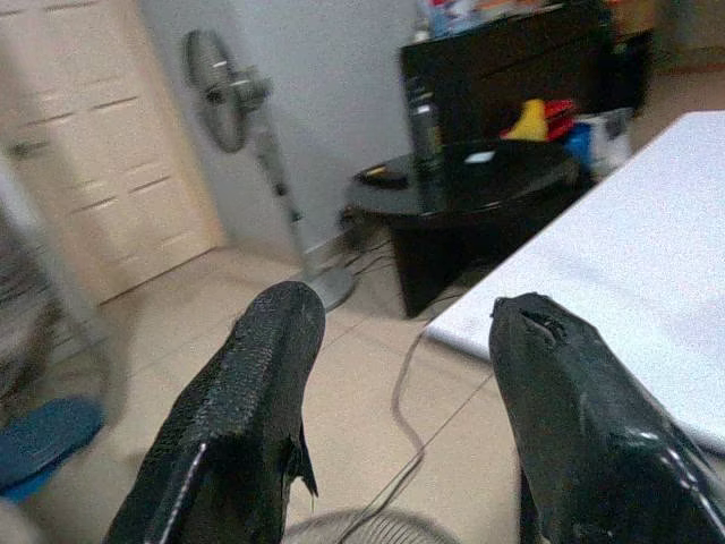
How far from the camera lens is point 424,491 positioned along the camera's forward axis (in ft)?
3.044

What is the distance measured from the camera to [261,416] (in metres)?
0.060

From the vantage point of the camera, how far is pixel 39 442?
912 millimetres

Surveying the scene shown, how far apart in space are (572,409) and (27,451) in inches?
44.60

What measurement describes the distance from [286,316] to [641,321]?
13.66 inches

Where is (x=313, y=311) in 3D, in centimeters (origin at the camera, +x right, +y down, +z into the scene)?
(-1.1, 0.7, 9.0)

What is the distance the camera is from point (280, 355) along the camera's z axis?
0.227 ft

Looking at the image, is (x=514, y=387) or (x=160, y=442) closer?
(x=160, y=442)

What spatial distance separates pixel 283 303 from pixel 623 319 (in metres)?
0.341

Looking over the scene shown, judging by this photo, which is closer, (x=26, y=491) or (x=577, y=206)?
(x=577, y=206)

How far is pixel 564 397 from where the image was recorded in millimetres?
68

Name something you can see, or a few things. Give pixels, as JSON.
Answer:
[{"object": "tall pedestal fan", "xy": [244, 102]}, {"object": "dark bottle", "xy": [425, 119]}, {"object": "low black round table", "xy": [475, 186]}]

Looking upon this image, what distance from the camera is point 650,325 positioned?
338 millimetres

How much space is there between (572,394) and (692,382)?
0.931 feet

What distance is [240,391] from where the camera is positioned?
0.062 metres

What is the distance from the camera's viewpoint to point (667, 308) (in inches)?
13.80

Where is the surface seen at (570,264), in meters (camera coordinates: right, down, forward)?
(0.190, -0.008, 0.434)

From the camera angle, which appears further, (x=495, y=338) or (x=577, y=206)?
(x=577, y=206)
